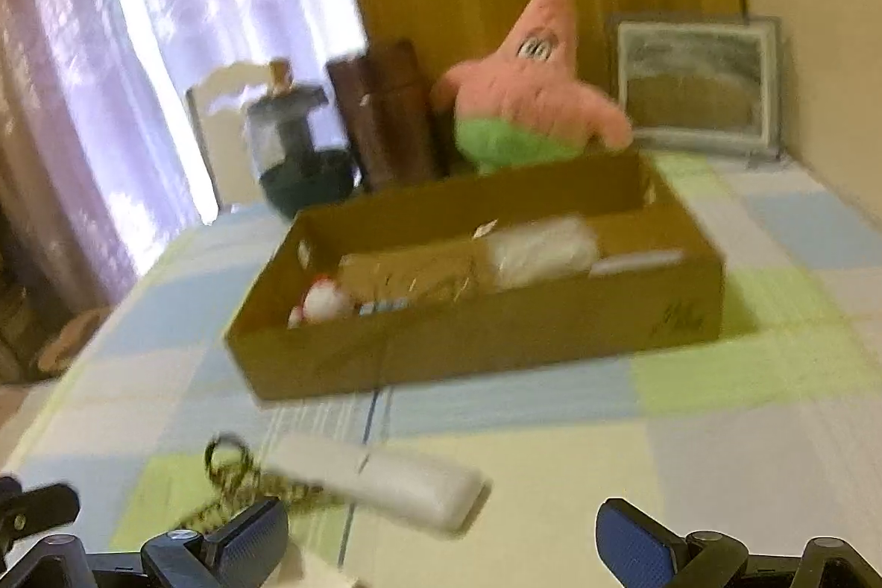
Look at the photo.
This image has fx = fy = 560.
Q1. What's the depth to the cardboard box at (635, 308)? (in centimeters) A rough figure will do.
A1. 33 cm.

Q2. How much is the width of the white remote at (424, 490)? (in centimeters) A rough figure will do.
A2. 3 cm.

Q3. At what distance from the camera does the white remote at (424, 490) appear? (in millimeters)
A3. 290 mm.

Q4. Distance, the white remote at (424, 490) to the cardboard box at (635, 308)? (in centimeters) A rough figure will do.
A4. 17 cm.

